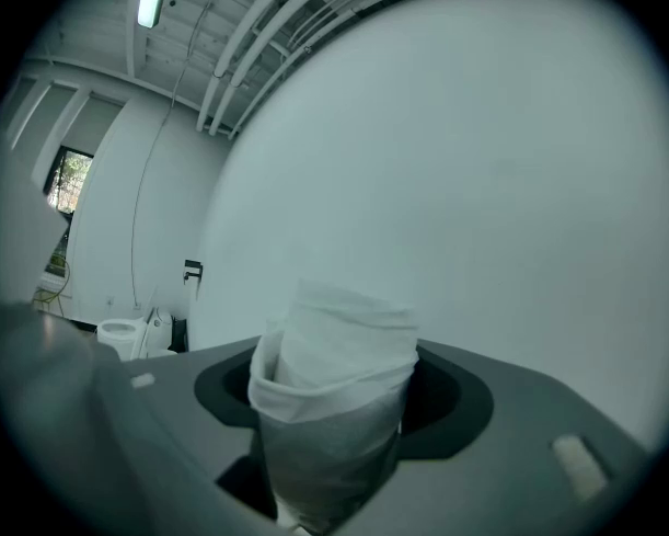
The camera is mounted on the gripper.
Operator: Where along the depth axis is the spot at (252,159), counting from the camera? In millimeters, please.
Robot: Depth: 635 mm.
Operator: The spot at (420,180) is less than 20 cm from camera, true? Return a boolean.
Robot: true
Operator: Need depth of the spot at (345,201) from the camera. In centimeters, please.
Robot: The spot at (345,201) sits about 19.7 cm away.
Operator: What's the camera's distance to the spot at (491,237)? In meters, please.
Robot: 0.094 m.
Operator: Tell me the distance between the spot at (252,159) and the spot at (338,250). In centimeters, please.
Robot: I'd say 76.2 cm.
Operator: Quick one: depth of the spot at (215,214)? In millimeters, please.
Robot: 1045 mm from the camera.
